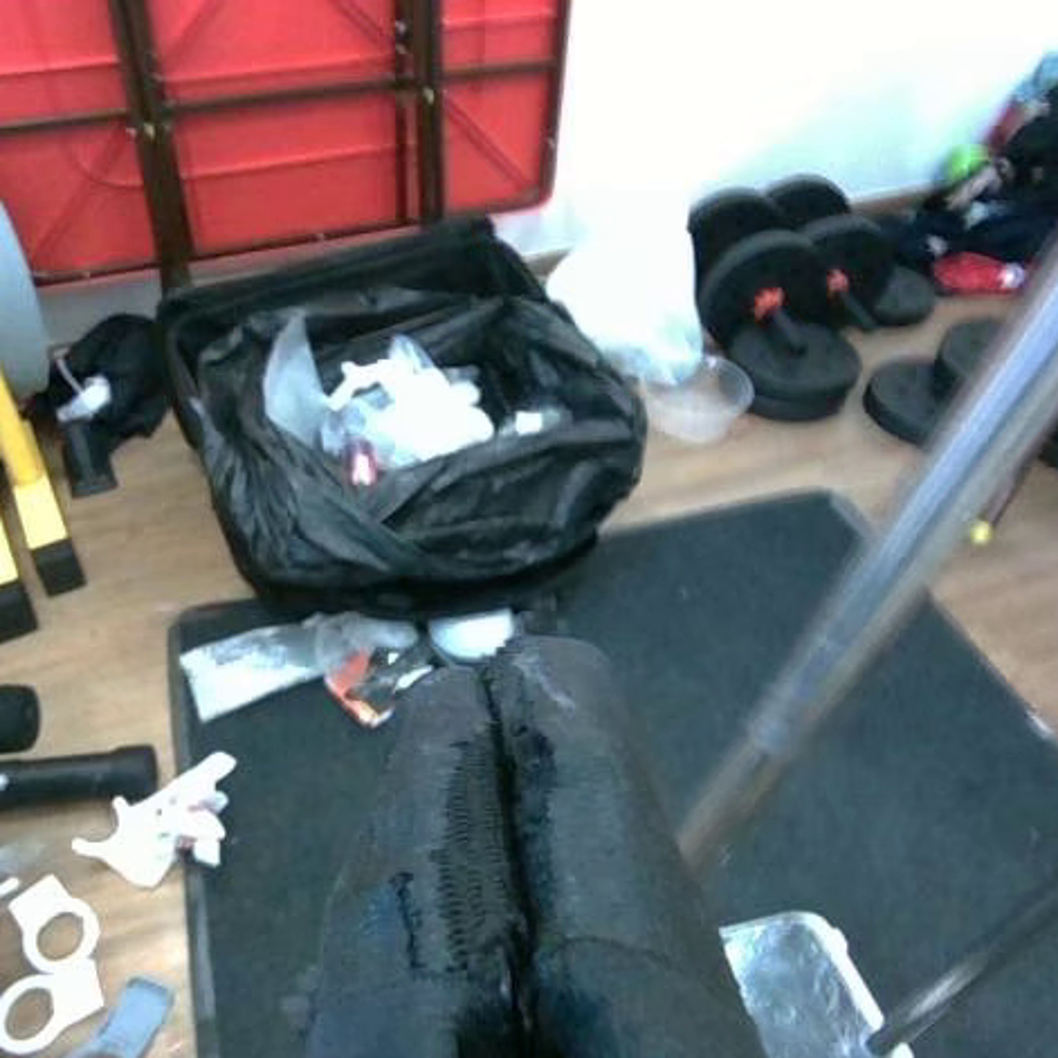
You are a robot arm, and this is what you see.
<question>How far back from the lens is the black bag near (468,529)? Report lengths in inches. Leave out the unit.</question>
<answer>37.3</answer>
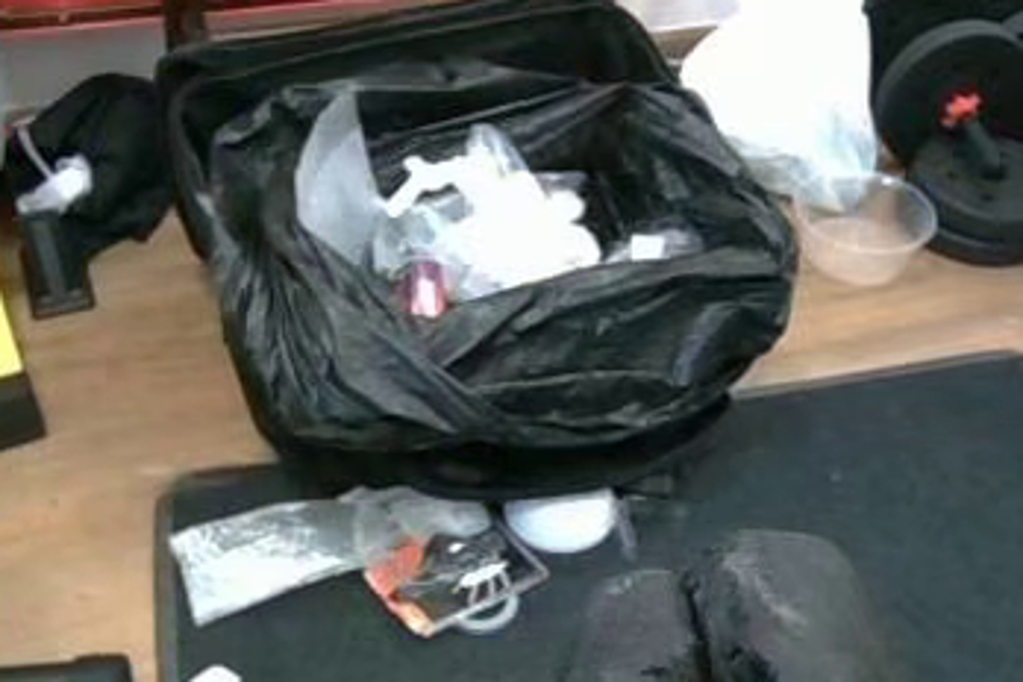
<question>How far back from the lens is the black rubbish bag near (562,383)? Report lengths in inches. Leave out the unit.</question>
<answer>37.1</answer>
